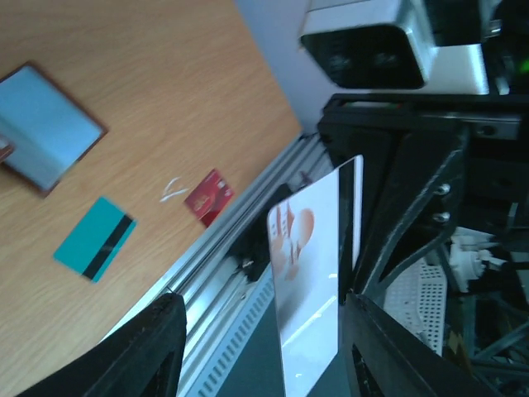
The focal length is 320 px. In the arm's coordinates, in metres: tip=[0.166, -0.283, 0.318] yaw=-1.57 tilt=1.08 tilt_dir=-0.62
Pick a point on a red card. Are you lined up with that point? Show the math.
Red card: pixel (212, 194)
Going straight down, the gripper lands at: (264, 310)
Offset right in the picture ≈ 0.212 m (measured parallel to the ground, though from here the point appears left of the landing spot)
Offset up in the picture ≈ 0.171 m
Picture right, in the arm's axes = (cos(yaw), sin(yaw)) = (cos(-1.57), sin(-1.57)) = (0.001, -1.000)
Picture up, in the arm's axes = (-sin(yaw), cos(yaw)) = (1.000, 0.001)
Move = offset right · picture right + offset up · picture up = 0.212 · (0.001, -1.000) + 0.171 · (1.000, 0.001) = (0.171, -0.212) m
Target = tip + move = (0.166, -0.283) + (0.171, -0.212) = (0.337, -0.495) m
Length of the move = √(0.171² + (-0.212)²) = 0.272 m
Lined up (within 0.02 m)? 0.272 ≥ 0.02, so no
